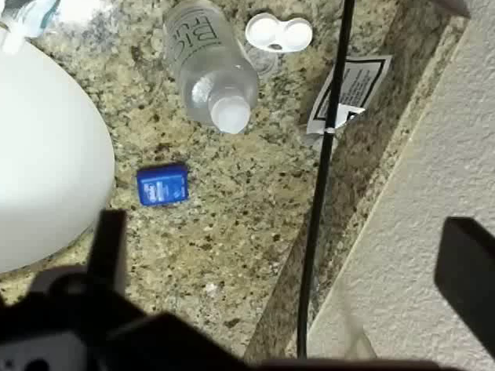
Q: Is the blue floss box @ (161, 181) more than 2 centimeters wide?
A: Yes
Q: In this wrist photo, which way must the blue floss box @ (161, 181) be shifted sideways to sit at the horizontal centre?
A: right
